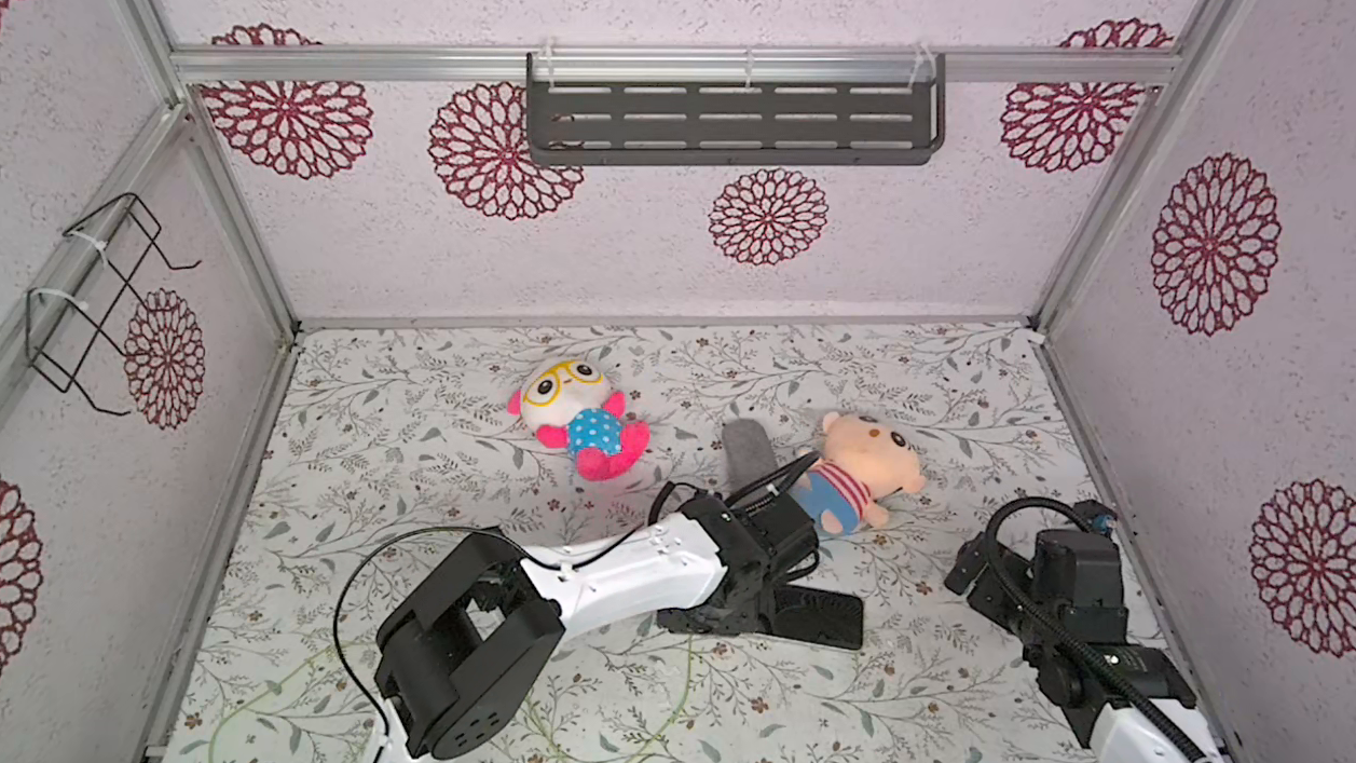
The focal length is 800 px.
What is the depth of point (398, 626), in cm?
53.3
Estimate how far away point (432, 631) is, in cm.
52.3
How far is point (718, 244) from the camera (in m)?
1.183
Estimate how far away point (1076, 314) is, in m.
1.229
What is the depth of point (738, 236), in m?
1.176
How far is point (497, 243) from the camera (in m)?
1.173
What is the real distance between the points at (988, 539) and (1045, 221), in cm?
59.2
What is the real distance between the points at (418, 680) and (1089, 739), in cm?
48.1
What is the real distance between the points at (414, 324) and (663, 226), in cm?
42.6
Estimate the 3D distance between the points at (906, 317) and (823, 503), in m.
0.448
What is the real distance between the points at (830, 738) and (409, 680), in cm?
50.2
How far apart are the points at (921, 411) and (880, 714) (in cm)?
44.4
